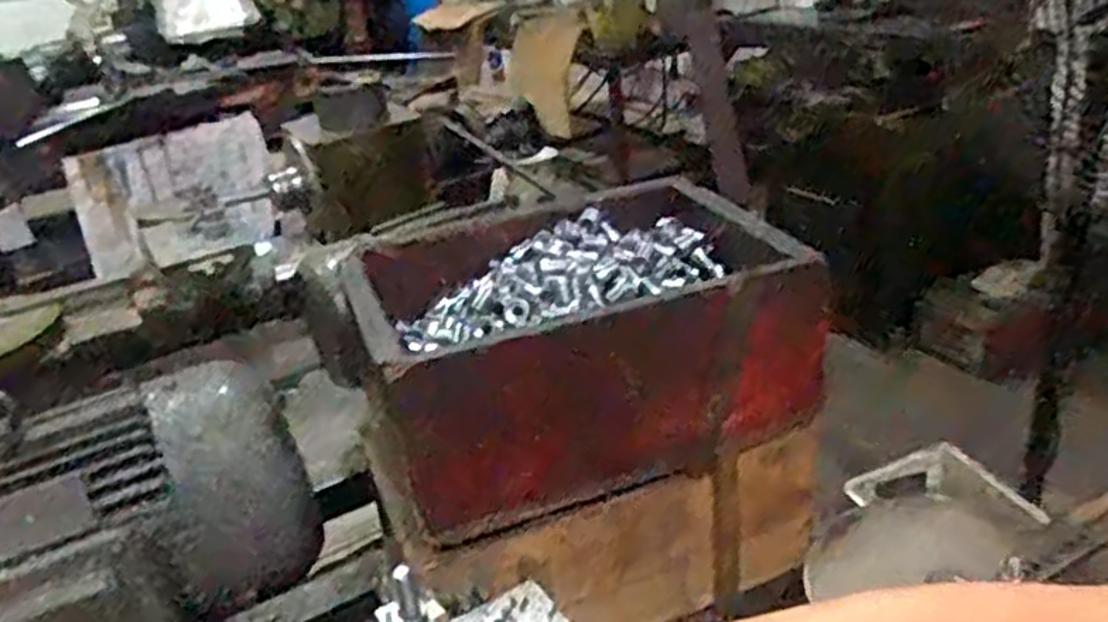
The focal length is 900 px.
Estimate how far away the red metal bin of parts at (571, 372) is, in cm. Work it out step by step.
Edge pixels: (366, 433), (829, 275)
Actual size ≈ 42.0 cm
Apparent size = √((829 - 366)² + (433 - 275)²) = 489 px
Depth = focal length · actual size / apparent size = 900 · 42.0 / 489 = 77.3 cm
